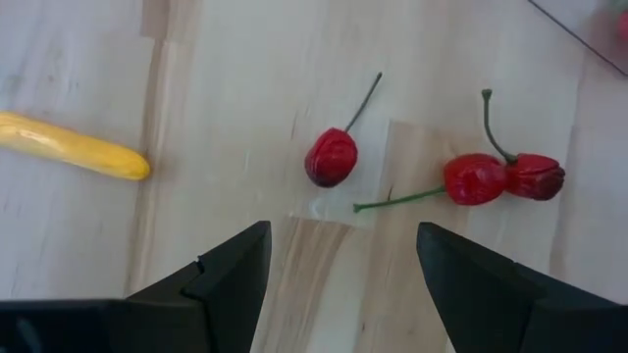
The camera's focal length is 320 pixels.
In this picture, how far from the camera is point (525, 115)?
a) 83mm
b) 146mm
b
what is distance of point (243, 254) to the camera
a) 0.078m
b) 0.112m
a
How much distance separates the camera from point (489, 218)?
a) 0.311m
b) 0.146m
b
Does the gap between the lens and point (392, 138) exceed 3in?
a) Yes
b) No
a
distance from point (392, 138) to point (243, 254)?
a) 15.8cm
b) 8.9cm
b
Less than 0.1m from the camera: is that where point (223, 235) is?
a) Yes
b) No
b
